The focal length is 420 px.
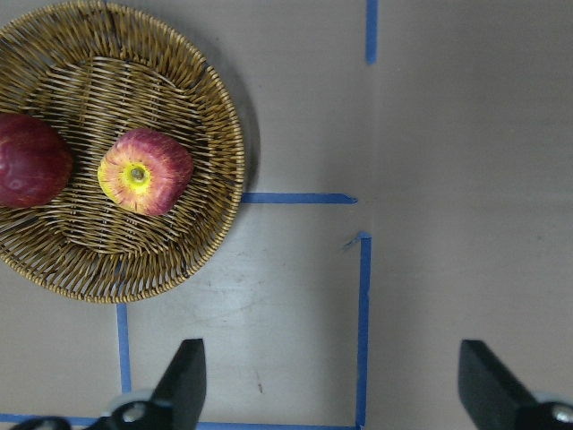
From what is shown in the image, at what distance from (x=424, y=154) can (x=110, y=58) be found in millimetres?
293

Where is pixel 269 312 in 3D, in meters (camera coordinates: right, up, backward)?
(-0.025, -0.096, -0.411)

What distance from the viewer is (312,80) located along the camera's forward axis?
37.0 centimetres

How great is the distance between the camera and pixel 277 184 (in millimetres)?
389

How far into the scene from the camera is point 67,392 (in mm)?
434

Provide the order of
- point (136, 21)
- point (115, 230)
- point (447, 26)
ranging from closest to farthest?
1. point (136, 21)
2. point (447, 26)
3. point (115, 230)

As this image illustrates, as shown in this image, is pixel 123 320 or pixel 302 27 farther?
pixel 123 320

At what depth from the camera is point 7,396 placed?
0.438 m

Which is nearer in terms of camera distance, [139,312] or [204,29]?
[204,29]

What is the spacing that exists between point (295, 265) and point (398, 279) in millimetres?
100

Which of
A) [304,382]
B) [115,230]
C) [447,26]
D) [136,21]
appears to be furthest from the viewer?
[304,382]

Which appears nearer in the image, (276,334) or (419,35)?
(419,35)

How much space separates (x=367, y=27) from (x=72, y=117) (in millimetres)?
275

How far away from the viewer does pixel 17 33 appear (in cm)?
34.4

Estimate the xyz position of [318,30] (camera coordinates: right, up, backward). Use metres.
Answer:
(0.021, 0.160, -0.362)

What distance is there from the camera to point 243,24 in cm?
36.4

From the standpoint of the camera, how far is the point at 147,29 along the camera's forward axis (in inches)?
13.43

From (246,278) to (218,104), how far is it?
16.4cm

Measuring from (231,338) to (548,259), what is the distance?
0.313m

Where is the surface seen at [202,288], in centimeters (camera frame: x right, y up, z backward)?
(-9.0, -7.3, -40.9)

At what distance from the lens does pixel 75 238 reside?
0.397 metres

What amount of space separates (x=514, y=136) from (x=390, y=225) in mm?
134

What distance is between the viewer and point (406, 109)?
37.2 centimetres
